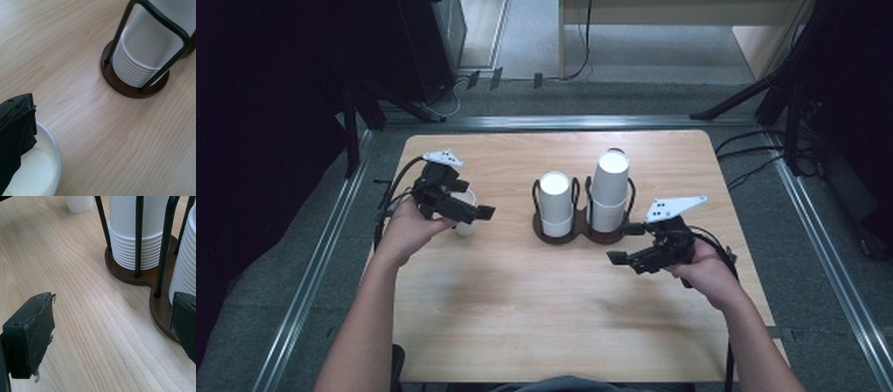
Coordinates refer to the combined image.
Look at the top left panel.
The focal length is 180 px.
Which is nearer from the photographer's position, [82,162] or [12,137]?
[12,137]

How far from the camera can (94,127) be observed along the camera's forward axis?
0.773ft

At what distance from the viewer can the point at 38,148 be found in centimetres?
21.4

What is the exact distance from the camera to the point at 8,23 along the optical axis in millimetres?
284

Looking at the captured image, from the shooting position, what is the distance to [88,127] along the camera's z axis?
9.23 inches

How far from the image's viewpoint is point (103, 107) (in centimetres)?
25.0

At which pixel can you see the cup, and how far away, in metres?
(39,173), 0.205 metres

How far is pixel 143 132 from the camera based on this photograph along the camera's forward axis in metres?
0.242

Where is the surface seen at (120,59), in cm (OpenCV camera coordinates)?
(2.9, -4.9, 23.2)

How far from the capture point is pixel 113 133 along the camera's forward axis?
9.28 inches

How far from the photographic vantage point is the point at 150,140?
0.239 m

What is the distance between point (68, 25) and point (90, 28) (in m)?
0.037

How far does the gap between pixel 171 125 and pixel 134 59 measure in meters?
0.112

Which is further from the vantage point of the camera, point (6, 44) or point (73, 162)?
point (6, 44)

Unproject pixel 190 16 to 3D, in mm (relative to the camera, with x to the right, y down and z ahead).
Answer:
(79, -70, 151)

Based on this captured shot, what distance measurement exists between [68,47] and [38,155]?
0.531ft

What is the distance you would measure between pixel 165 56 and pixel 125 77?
6.4 cm
